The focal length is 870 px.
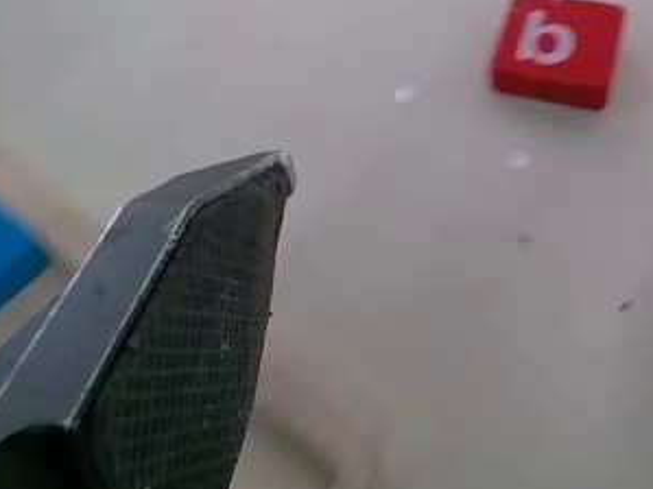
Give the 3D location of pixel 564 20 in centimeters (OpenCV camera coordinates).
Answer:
(6.2, -5.9, 21.8)

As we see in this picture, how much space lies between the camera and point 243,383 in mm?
90

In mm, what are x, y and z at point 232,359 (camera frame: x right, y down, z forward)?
(-9, 11, 86)

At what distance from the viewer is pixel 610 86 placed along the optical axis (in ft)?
0.672

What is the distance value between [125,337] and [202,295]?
0.013 m

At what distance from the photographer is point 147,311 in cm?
6.9

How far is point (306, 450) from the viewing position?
0.549ft

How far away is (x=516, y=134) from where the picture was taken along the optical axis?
8.19 inches

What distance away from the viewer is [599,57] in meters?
0.210

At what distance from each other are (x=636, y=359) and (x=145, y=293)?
0.128 m

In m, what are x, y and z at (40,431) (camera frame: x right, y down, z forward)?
(-0.018, 0.012, 0.062)

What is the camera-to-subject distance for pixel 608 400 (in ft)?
0.549

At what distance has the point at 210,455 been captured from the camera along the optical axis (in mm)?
81

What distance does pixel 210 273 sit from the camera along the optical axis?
0.264ft
